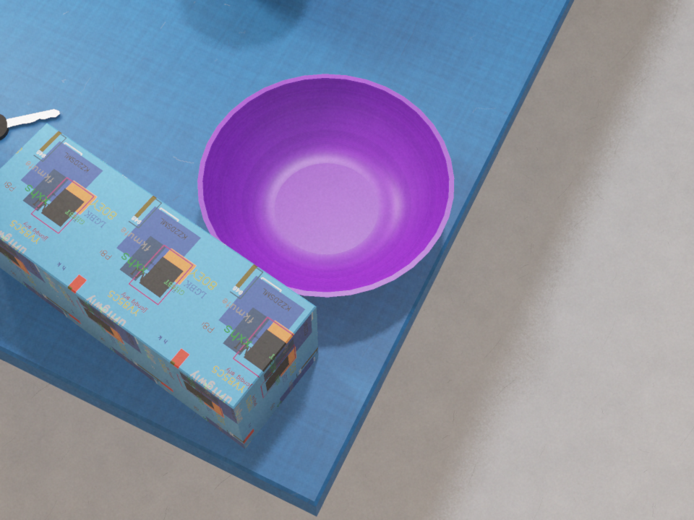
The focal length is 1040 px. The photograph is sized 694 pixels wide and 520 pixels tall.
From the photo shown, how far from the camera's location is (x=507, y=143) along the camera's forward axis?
150.3 centimetres

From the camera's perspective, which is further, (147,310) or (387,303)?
(387,303)

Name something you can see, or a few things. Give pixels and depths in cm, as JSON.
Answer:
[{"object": "box", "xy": [152, 285], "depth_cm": 54.8}]

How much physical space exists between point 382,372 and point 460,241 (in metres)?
0.84

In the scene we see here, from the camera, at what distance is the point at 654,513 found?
50.19 inches

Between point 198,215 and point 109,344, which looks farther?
point 198,215

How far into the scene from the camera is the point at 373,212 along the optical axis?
0.65 m

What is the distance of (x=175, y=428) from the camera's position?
593 mm

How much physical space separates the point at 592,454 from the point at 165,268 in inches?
34.95

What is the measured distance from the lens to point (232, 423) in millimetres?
552

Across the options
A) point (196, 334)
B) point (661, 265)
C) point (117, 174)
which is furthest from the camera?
point (661, 265)

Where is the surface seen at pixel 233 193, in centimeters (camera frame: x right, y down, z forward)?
(-7.0, -4.1, 64.0)

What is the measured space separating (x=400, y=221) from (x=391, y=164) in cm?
4.0

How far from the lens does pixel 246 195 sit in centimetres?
64.7

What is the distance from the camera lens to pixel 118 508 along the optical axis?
50.02 inches

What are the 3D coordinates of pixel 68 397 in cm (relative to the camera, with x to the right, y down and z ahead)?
(-35.7, 17.6, 133.1)

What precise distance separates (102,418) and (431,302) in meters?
0.45

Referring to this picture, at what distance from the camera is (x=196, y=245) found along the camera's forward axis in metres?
0.56
